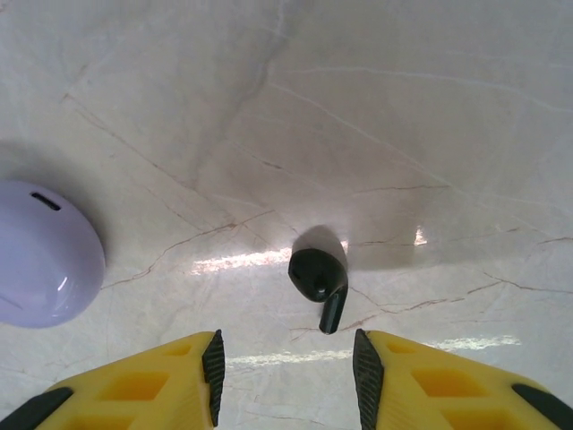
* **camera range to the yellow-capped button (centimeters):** Not visible
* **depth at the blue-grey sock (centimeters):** Not in view
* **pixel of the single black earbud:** x=319, y=279
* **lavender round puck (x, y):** x=40, y=255
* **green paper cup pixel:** Not in frame
